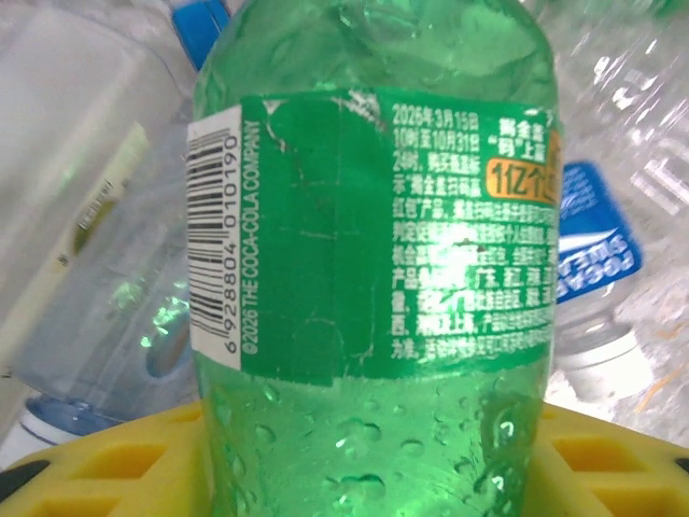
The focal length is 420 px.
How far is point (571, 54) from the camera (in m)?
0.247
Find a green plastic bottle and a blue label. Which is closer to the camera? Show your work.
Green plastic bottle: pixel (374, 140), depth: about 5.4 cm
Blue label: pixel (599, 248), depth: about 14.7 cm
Comparison: 5.4 < 14.7
Closer to the camera: green plastic bottle
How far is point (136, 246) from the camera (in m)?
0.149
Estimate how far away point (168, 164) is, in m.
0.156
